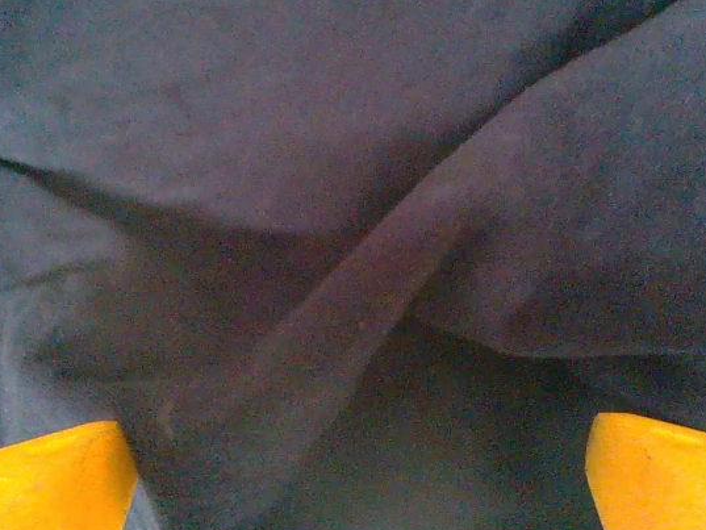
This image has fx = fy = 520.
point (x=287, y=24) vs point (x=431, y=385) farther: Point (x=287, y=24).
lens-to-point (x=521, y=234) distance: 11.7cm.
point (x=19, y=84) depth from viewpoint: 21.1cm.
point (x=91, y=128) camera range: 20.6cm.
